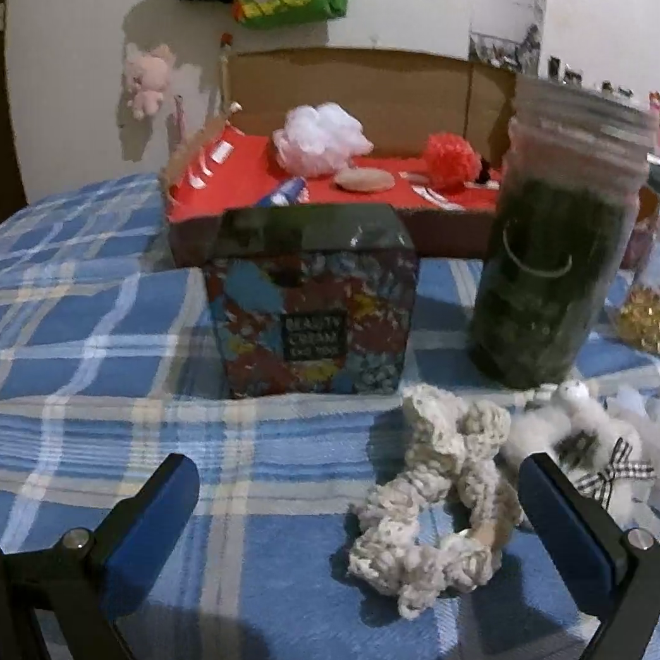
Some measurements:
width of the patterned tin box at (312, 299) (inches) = 3
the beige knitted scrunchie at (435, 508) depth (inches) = 5
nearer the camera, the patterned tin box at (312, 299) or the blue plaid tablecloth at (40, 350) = patterned tin box
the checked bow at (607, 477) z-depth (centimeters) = 11
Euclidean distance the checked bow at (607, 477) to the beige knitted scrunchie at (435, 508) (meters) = 0.06
